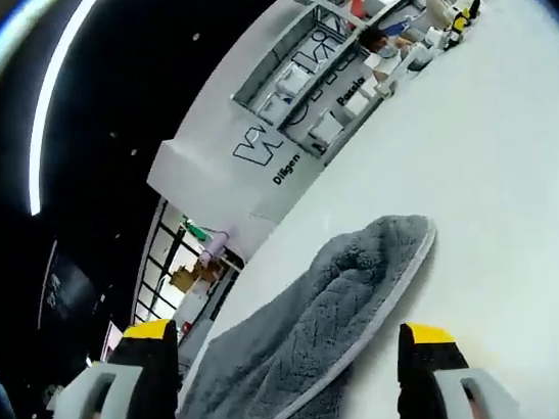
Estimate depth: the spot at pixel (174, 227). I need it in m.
About 3.76 m from the camera.
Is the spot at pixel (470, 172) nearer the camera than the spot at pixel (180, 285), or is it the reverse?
Looks like the spot at pixel (470, 172).
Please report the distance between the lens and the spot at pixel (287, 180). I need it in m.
The spot at pixel (287, 180) sits about 2.70 m away.
